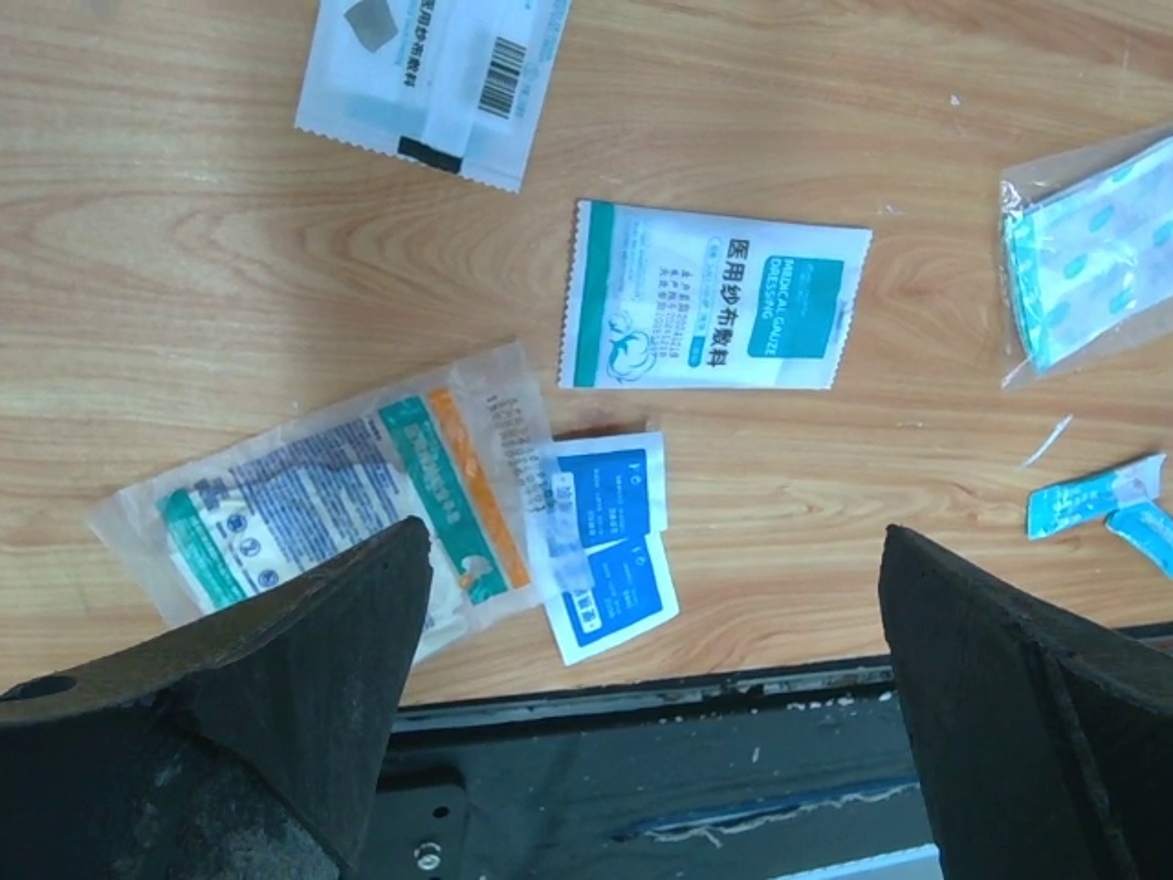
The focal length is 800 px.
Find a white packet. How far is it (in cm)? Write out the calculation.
Location: (710, 297)
Endpoints: (706, 387), (724, 216)
Apparent span = sqrt((724 - 706)^2 + (387 - 216)^2) = 172 px
True span: about 5.8 cm
Distance from the camera = focal length * true span / apparent span = 800 * 5.8 / 172 = 27.0 cm
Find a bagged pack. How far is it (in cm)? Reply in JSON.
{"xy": [1115, 209], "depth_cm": 30.0}
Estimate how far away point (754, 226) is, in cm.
25.6
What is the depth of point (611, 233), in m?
0.24
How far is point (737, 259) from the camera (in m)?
0.26
